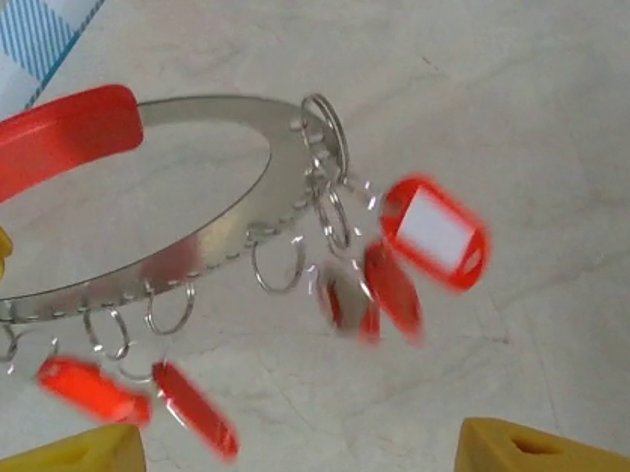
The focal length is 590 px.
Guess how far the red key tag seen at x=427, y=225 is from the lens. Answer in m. 0.158 m.
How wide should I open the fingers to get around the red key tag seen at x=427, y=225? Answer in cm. Around 2.1 cm across.
